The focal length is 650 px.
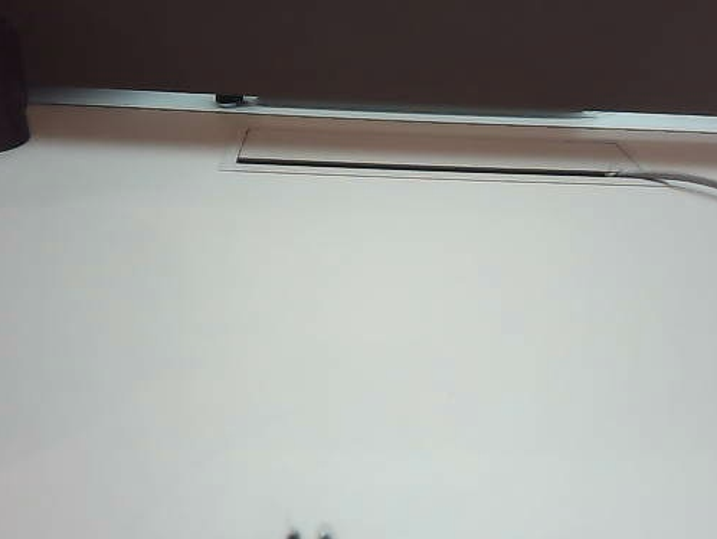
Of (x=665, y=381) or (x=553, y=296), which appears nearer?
(x=665, y=381)

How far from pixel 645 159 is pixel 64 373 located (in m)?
0.561

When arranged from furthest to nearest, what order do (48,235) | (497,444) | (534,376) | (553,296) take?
(48,235) > (553,296) > (534,376) > (497,444)

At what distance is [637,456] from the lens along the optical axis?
302mm

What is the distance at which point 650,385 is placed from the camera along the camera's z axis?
347 mm

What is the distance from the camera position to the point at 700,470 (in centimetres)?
29.6

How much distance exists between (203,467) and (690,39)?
641 millimetres

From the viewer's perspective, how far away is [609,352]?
1.217ft

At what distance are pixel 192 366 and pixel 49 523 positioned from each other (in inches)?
4.19

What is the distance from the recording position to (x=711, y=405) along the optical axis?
0.335 meters

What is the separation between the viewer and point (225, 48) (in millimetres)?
681

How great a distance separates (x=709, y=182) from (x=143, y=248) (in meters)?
0.496

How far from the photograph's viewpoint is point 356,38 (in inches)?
26.46

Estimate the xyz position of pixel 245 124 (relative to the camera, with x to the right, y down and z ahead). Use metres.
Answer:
(-0.116, -0.149, 0.685)

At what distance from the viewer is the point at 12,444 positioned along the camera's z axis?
295 millimetres

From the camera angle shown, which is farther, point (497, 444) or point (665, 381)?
point (665, 381)

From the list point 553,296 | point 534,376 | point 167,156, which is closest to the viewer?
point 534,376

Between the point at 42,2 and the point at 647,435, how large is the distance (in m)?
0.658

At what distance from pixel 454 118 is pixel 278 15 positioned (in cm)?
21.2

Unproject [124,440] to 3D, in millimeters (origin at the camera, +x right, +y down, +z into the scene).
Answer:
(-107, 78, 299)

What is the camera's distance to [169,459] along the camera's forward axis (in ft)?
0.951

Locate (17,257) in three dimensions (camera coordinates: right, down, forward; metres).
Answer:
(-0.223, -0.008, 0.438)

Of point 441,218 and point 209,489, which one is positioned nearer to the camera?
point 209,489
